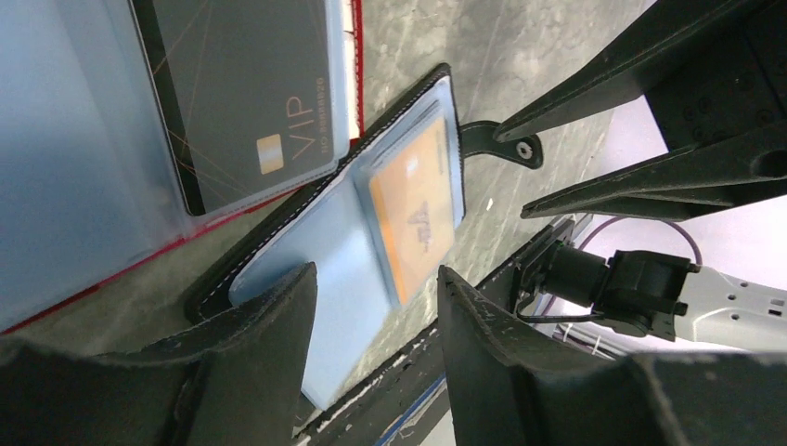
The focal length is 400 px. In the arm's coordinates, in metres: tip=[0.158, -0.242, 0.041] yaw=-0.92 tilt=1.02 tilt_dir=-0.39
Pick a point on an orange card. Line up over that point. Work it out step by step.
Orange card: pixel (411, 183)
Spot straight below the gripper: (333, 255)
Gap right in the picture ≈ 0.044 m
Gap up in the picture ≈ 0.019 m
Picture right, in the arm's axes = (cos(yaw), sin(yaw)) = (cos(-0.92), sin(-0.92)) = (0.606, -0.796)
Picture up, in the arm's axes = (-sin(yaw), cos(yaw)) = (0.796, 0.606)
Move = gap right * picture right + gap up * picture up = 0.044 * (0.606, -0.796) + 0.019 * (0.796, 0.606) = (0.042, -0.024) m
Goal = tip + move = (0.158, -0.242) + (0.042, -0.024) = (0.200, -0.266) m
Distance to move = sqrt(0.042^2 + (-0.024)^2) = 0.048 m
Lined up before moving (within 0.02 m)? 0.048 >= 0.02, so no
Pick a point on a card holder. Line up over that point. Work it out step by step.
Card holder: pixel (340, 227)
Spot straight below the gripper: (333, 255)
Gap right in the picture ≈ 0.005 m
Gap up in the picture ≈ 0.011 m
Picture right, in the arm's axes = (cos(yaw), sin(yaw)) = (cos(-0.92), sin(-0.92)) = (0.606, -0.796)
Picture up, in the arm's axes = (-sin(yaw), cos(yaw)) = (0.796, 0.606)
Move = gap right * picture right + gap up * picture up = 0.005 * (0.606, -0.796) + 0.011 * (0.796, 0.606) = (0.012, 0.003) m
Goal = tip + move = (0.158, -0.242) + (0.012, 0.003) = (0.170, -0.239) m
Distance to move = sqrt(0.012^2 + 0.003^2) = 0.012 m
Lined up before moving (within 0.02 m)? 0.012 < 0.02, so yes
